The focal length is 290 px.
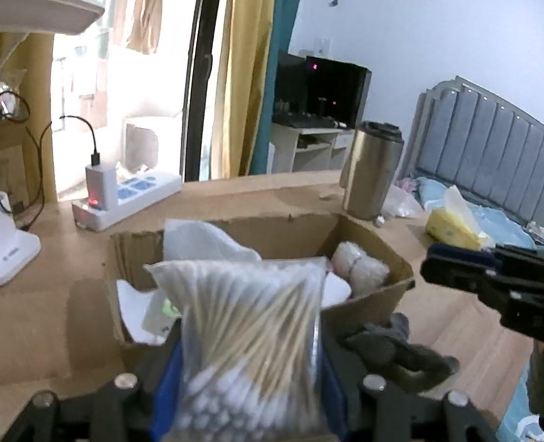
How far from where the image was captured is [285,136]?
1361 millimetres

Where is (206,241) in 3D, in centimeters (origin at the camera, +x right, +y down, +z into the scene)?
(-5.9, 1.8, 25.9)

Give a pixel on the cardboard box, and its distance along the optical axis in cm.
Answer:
(375,251), 30.3 cm

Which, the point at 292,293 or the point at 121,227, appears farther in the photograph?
the point at 121,227

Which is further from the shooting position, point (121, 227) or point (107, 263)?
point (121, 227)

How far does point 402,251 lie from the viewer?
0.432 metres

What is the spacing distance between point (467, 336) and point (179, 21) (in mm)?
1672

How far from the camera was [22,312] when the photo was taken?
0.643ft

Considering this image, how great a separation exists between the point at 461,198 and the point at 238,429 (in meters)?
0.511

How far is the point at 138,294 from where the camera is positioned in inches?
8.91

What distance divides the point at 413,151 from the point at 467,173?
479mm

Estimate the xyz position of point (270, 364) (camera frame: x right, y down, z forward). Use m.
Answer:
(0.000, 0.047, 0.088)

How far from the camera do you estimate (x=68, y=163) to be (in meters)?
1.873

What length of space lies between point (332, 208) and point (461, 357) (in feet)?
1.123

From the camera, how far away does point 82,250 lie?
30.3 cm

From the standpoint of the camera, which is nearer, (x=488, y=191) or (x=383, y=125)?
(x=383, y=125)

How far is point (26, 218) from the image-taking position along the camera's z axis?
0.323m

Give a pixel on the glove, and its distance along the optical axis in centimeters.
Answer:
(397,356), 19.1 centimeters

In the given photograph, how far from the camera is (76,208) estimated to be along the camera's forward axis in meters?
0.346
